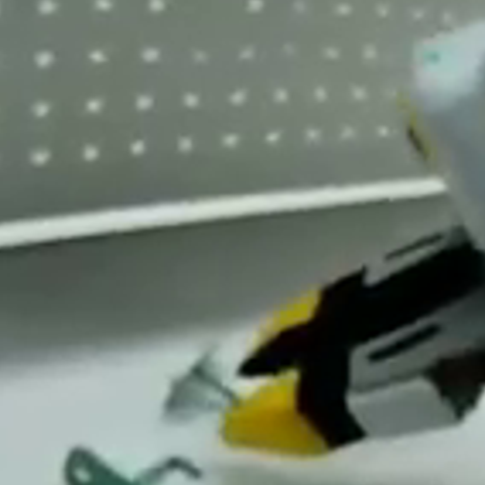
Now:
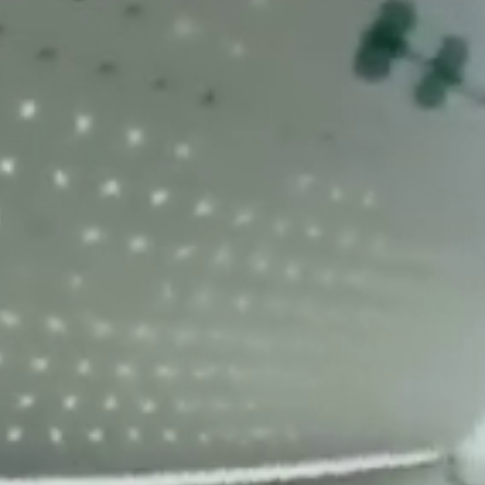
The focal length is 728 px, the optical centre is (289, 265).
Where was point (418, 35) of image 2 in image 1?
out of view
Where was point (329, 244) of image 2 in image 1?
out of view
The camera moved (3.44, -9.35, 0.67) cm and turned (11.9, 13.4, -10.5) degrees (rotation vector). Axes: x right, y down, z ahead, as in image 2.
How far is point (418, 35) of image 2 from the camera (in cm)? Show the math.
Same point in image 1: out of view, so can't triangulate
Depth by eye ≈ 35.9 cm
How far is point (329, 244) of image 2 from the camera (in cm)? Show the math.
Same point in image 1: out of view, so can't triangulate
Depth by eye ≈ 41.6 cm
